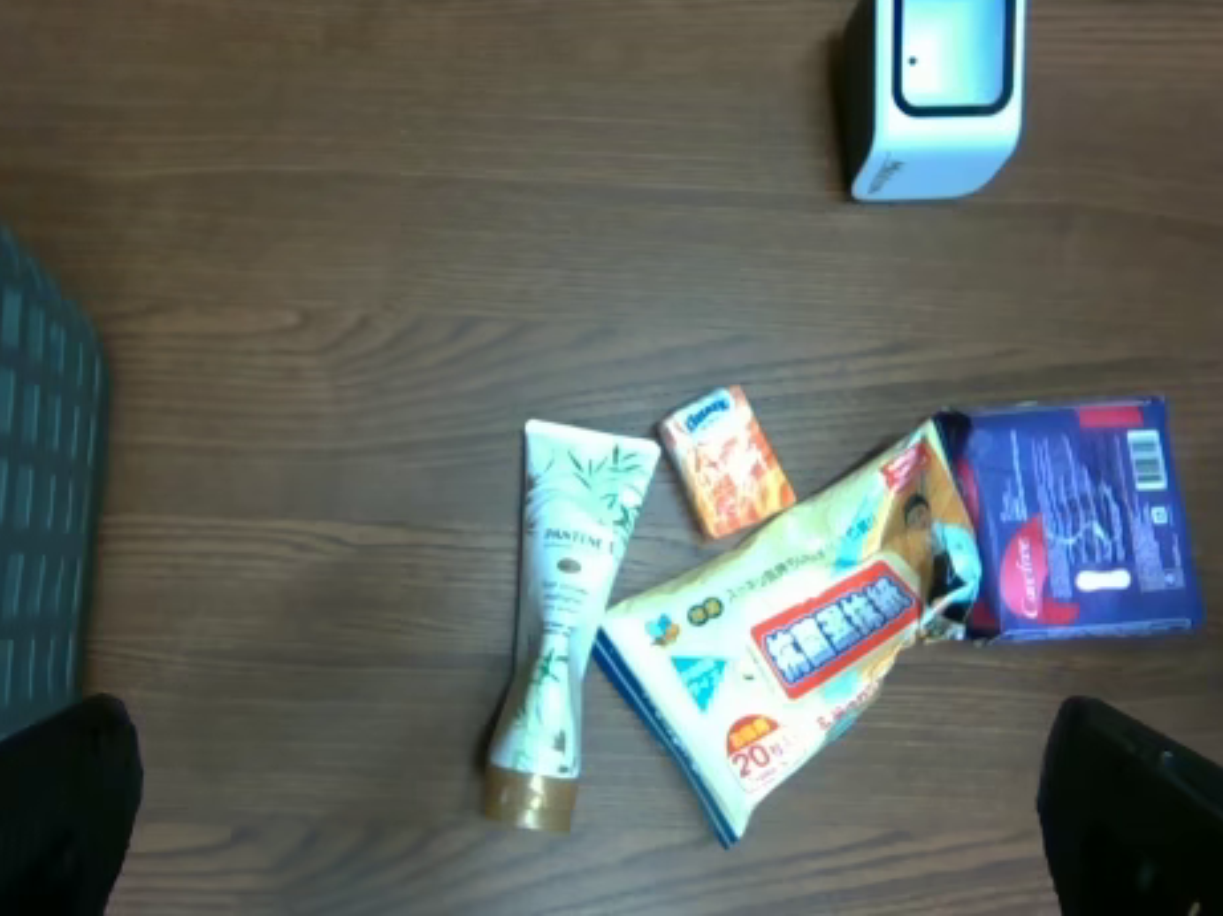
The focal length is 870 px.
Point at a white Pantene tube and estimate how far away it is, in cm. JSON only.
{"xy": [584, 465], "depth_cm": 48.3}
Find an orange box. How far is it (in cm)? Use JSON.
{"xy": [714, 439], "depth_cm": 48.4}
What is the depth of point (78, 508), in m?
0.418
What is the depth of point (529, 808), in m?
0.420
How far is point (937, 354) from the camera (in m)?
0.534
